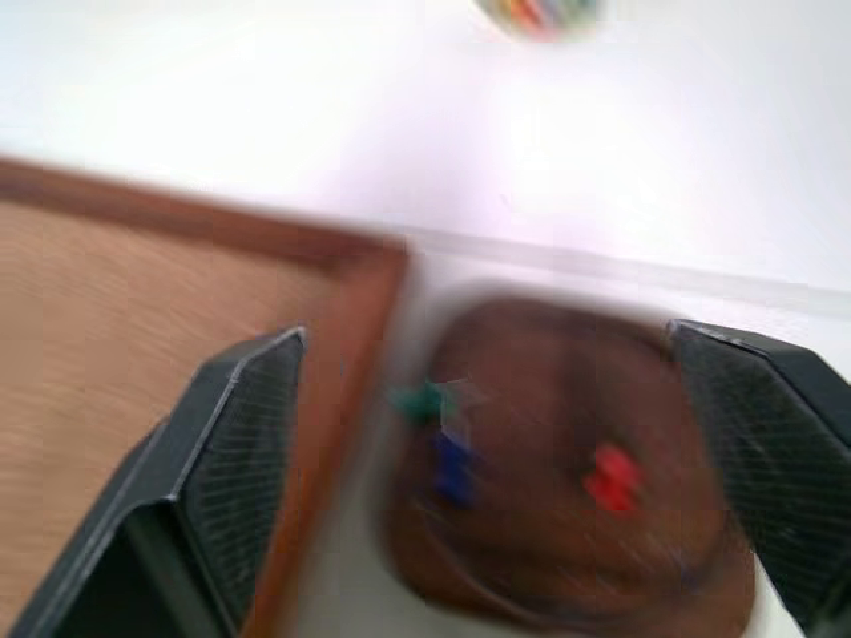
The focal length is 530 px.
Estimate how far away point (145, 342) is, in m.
0.15
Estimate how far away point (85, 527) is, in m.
0.05
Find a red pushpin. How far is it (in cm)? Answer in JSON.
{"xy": [613, 484], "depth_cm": 13.0}
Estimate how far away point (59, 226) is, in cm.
17.8
